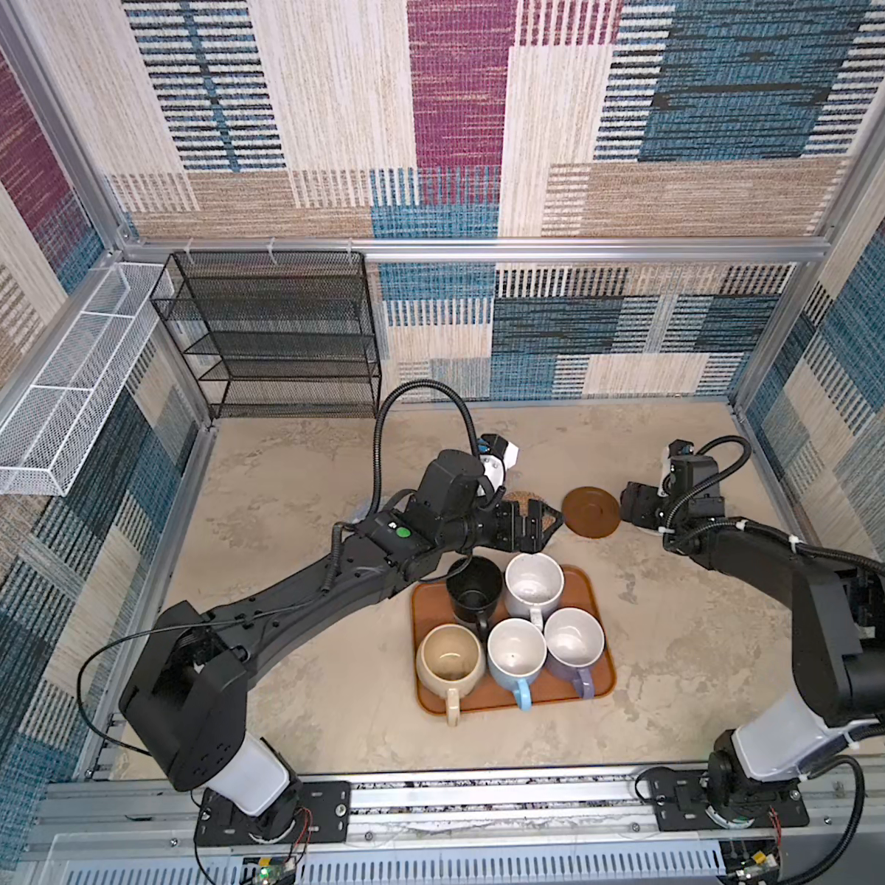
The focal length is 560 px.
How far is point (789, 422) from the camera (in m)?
1.10
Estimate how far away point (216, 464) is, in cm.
113.9
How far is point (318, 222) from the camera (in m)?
0.93
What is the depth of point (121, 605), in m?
0.95
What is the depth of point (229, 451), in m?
1.16
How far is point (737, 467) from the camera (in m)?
0.75
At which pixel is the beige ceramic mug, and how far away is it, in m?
(451, 658), 0.866 m
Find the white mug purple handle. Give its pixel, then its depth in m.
(574, 638), 0.866 m
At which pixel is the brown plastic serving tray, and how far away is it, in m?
(486, 641), 0.788 m
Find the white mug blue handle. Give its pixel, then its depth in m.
(517, 647), 0.833 m
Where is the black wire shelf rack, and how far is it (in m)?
(264, 335), 1.115 m
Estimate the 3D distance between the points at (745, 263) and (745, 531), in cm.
59.5
